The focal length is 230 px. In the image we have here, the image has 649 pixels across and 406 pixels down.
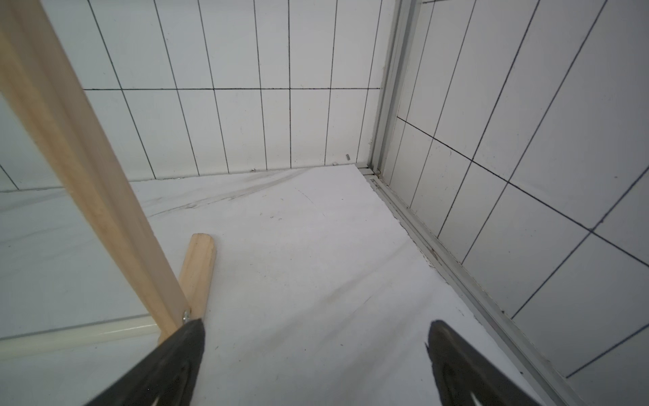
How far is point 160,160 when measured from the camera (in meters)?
0.424

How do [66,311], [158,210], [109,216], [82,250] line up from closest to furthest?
[109,216]
[66,311]
[82,250]
[158,210]

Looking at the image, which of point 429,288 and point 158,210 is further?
point 158,210

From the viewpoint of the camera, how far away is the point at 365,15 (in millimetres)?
368

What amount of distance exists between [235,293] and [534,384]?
0.279m

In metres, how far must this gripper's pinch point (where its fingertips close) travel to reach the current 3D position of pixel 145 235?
0.126

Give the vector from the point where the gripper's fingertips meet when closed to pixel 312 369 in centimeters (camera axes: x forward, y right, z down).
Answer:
(8.7, -0.3, 7.4)

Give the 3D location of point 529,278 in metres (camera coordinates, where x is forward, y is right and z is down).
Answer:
(0.235, 0.222, 0.073)

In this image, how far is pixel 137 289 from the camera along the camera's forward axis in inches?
5.86

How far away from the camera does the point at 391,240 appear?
306 millimetres

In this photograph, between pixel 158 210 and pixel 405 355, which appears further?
pixel 158 210

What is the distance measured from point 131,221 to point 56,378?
149 mm

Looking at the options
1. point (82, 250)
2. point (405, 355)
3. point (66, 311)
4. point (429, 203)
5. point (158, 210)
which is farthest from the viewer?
point (429, 203)

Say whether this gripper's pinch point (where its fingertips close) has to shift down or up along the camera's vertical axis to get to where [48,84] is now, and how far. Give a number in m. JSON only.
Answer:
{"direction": "up", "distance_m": 0.095}

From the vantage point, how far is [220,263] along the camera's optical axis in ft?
0.860

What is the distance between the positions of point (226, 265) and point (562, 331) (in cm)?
33.9

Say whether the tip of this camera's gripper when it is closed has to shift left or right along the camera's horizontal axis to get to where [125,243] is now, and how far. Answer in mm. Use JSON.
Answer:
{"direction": "left", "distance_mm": 110}

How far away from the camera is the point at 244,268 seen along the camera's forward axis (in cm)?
25.9

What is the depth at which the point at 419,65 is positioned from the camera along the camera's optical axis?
36.1 cm

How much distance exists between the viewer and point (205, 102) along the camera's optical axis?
390 millimetres

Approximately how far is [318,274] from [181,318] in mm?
133

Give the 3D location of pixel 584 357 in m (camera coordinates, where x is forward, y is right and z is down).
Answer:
(0.197, 0.235, 0.125)

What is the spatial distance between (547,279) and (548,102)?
15.6cm

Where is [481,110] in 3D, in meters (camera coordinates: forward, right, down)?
(0.272, 0.199, -0.104)

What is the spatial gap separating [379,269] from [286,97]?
1.034ft

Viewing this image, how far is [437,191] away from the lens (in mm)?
350
